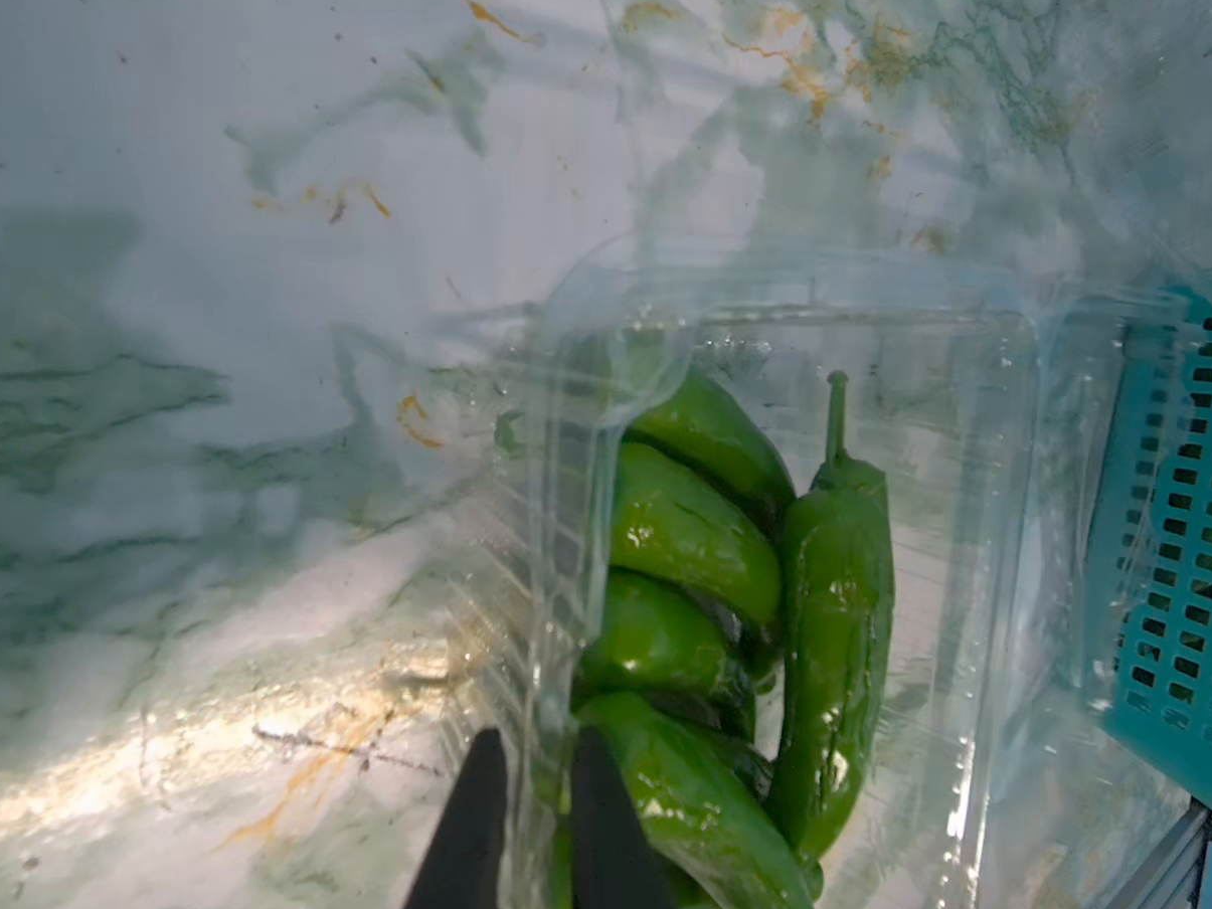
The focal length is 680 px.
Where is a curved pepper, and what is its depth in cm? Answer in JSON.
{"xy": [838, 552], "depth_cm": 14.5}
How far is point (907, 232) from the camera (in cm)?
21.8
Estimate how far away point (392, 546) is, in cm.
13.3
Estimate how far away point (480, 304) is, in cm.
13.7
